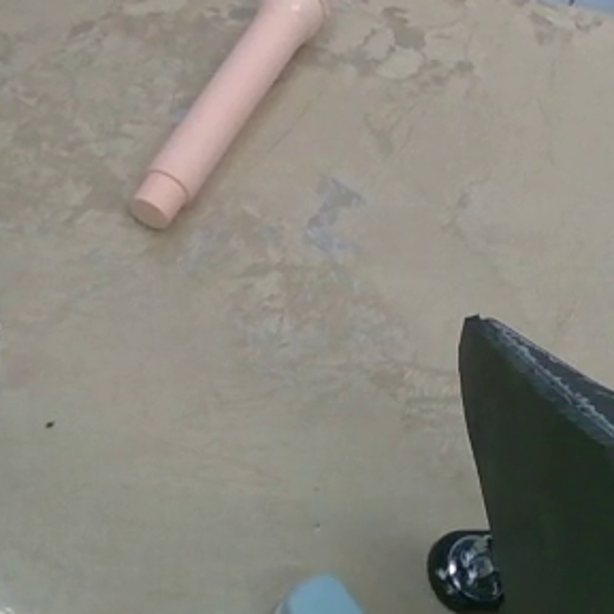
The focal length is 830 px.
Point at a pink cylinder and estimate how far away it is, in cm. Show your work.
Position in the image: (235, 103)
Endpoints: (210, 82), (253, 114)
Size in the image = √((253 - 210)² + (114 - 82)²) = 54 px
Real size ≈ 3.3 cm
Depth = focal length × real size / size in the image = 830 × 3.3 / 54 = 50.7 cm
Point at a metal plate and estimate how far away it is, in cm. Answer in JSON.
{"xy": [463, 570], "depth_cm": 38.0}
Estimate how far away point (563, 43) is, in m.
0.652
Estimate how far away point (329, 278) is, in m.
0.475
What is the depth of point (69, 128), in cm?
50.4
